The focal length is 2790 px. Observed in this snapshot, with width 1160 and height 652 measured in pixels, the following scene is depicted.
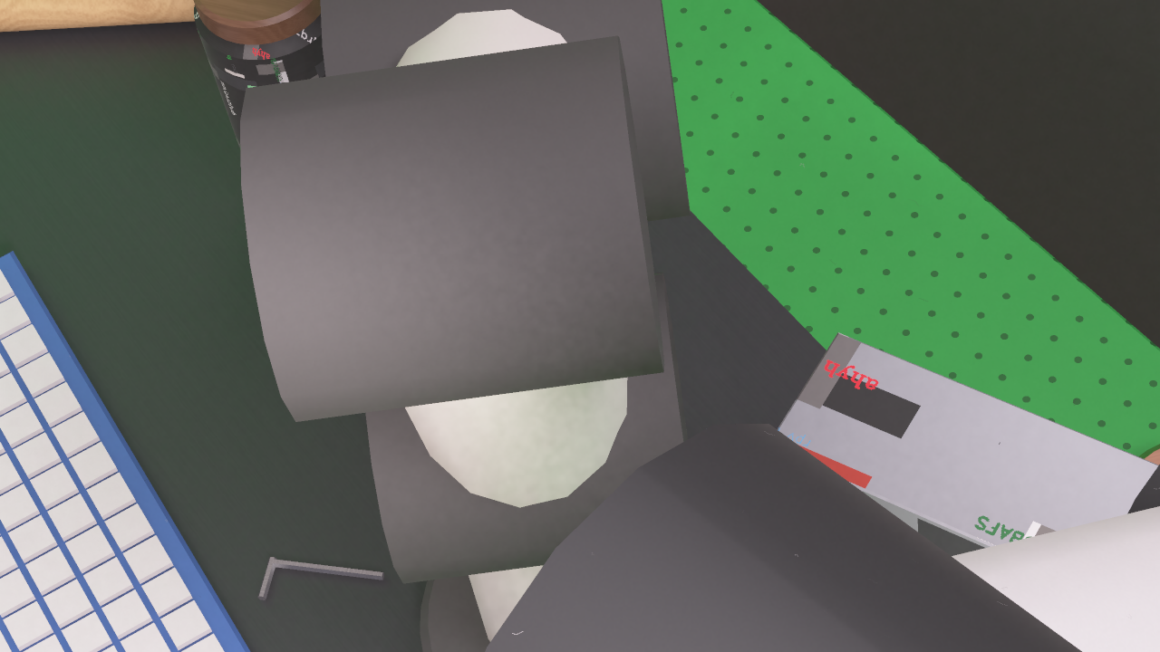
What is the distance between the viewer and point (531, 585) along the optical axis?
0.483m

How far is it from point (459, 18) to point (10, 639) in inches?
16.72

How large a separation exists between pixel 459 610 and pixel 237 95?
25.2cm

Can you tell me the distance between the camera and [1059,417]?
1.193 m

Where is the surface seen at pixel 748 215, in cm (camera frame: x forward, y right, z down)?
(127.2, 7.7, -5.1)

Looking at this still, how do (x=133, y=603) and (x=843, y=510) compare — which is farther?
(x=133, y=603)

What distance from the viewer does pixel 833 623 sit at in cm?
46.8

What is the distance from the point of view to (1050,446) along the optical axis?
0.960 meters

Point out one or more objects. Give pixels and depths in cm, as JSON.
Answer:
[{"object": "hex key", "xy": [311, 568], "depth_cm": 119.1}]

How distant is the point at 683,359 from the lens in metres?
1.232

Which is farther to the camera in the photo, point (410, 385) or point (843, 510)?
point (410, 385)

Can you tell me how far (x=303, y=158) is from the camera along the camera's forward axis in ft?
2.547

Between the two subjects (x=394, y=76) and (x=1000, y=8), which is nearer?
(x=394, y=76)

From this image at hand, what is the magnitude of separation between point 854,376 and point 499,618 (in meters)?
0.184

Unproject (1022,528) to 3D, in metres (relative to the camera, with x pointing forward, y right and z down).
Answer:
(0.943, 0.150, 0.069)

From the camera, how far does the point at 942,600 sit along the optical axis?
1.565ft

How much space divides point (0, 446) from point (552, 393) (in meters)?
0.437

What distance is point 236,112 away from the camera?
123.0cm
